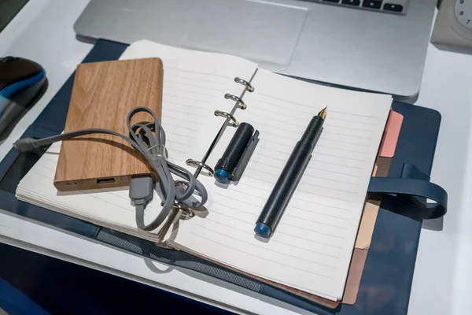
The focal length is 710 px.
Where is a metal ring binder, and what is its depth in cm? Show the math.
Position in the image: (208, 151)
Edge pixels: (160, 241), (254, 72)
Size in pixels = √((254 − 160)² + (241 − 72)²) = 193 px
Actual size ≈ 15.5 cm
Depth = focal length × actual size / size in pixels = 710 × 15.5 / 193 = 57.0 cm
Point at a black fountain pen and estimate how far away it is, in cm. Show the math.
Position in the image: (289, 178)
Edge pixels: (260, 236), (325, 107)
Size in pixels = √((325 − 260)² + (236 − 107)²) = 144 px
Actual size ≈ 11.6 cm
Depth = focal length × actual size / size in pixels = 710 × 11.6 / 144 = 57.2 cm
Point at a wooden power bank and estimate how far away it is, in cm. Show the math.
Position in the image: (111, 113)
Edge pixels: (79, 189), (133, 60)
Size in pixels = √((133 − 79)² + (189 − 60)²) = 140 px
Actual size ≈ 12.2 cm
Depth = focal length × actual size / size in pixels = 710 × 12.2 / 140 = 61.9 cm
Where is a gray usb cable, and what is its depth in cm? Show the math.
Position in the image: (156, 161)
Edge pixels: (21, 138), (205, 198)
Size in pixels = √((205 − 21)² + (198 − 138)²) = 194 px
Actual size ≈ 15.7 cm
Depth = focal length × actual size / size in pixels = 710 × 15.7 / 194 = 57.5 cm
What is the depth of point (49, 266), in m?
0.692
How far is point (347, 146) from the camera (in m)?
0.599
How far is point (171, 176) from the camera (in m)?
0.562
